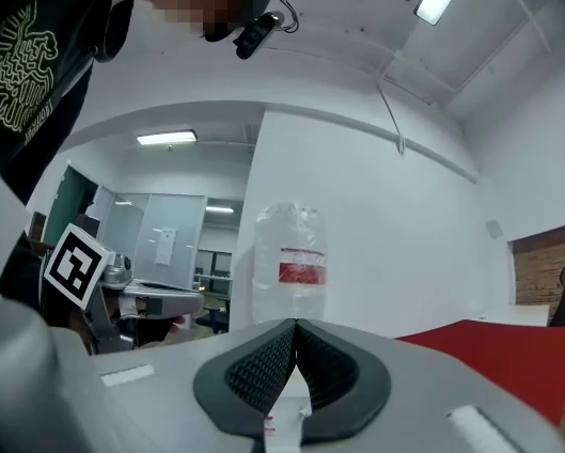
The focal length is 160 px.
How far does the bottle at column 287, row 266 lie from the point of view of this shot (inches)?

about 17.3in

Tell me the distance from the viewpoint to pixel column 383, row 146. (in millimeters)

about 929mm

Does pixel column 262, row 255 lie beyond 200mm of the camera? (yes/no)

yes

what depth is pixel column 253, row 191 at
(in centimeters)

about 76.8cm

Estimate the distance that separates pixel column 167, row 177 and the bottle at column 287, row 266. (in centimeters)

about 310.0cm

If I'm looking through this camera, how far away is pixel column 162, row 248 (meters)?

about 2.362m

